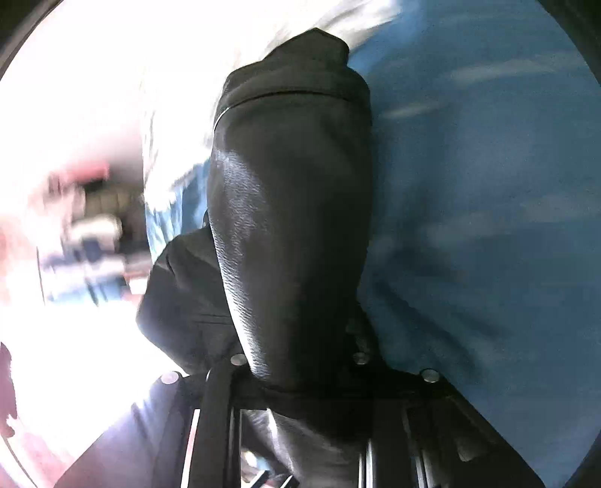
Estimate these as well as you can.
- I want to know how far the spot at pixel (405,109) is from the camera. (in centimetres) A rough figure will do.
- The depth is 8 cm.
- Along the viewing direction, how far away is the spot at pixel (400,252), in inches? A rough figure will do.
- That's 4 in.
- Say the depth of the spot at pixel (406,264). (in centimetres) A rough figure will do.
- I'd estimate 10 cm.
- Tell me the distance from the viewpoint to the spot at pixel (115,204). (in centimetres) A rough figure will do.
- It's about 111 cm away.
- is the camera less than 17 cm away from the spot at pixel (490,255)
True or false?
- True.
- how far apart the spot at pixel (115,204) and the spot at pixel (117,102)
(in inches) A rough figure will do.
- 27 in
